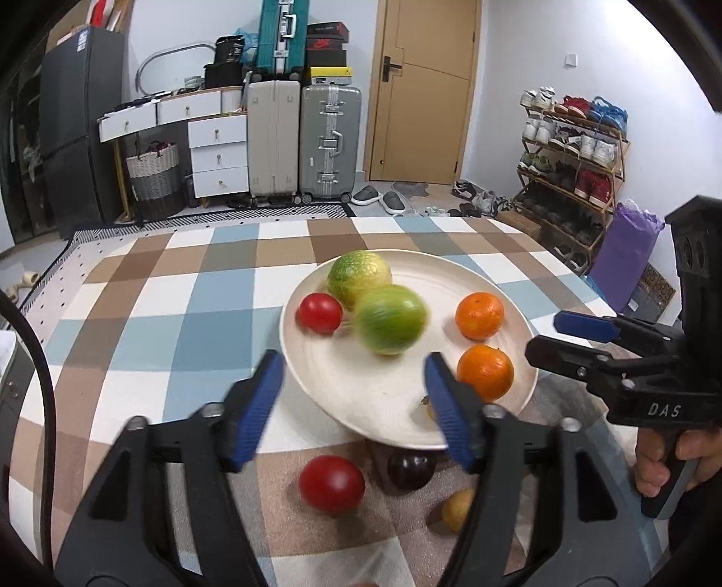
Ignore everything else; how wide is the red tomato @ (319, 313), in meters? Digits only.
0.034

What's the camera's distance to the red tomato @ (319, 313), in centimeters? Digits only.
19.5

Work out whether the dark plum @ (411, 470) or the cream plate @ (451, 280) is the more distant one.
cream plate

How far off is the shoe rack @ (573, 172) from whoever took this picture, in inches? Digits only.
42.6

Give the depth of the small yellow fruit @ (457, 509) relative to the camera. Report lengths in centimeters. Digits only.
9.4

